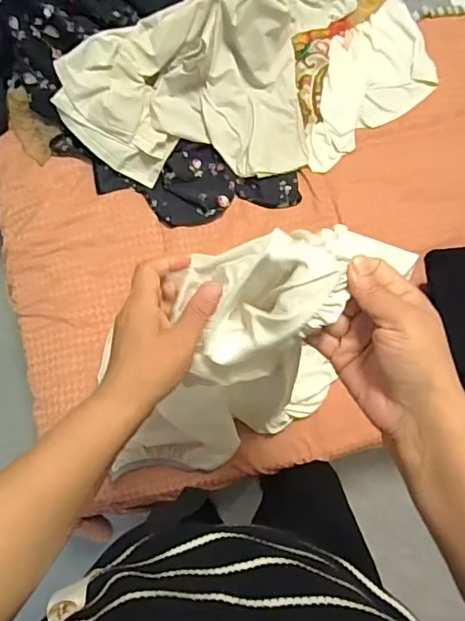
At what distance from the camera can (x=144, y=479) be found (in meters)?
0.76

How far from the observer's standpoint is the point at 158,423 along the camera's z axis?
0.72m

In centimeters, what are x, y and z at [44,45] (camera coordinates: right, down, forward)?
(-28.8, -40.4, 77.2)

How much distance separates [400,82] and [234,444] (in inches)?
28.33

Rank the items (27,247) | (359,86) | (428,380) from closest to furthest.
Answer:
(428,380)
(27,247)
(359,86)

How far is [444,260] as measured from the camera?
854 mm

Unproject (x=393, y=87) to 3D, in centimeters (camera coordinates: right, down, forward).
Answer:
(29.7, -40.8, 92.8)

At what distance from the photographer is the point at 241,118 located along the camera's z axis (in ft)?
2.78

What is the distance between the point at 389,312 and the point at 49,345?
24.84 inches

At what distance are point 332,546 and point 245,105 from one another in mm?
679

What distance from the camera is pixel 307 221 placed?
87.0cm

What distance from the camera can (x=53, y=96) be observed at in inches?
31.45

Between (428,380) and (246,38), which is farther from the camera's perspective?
(246,38)

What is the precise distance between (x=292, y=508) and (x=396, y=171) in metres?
0.62

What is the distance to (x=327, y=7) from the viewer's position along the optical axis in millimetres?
882

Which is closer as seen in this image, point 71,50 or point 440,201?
point 71,50

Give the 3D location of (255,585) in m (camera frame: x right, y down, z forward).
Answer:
(0.013, 0.163, 0.287)

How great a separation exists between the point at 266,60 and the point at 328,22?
156 mm

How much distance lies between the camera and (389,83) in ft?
3.03

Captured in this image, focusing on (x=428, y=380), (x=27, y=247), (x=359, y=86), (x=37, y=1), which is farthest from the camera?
(x=359, y=86)

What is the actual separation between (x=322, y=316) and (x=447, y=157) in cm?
75.0

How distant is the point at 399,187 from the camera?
907 mm
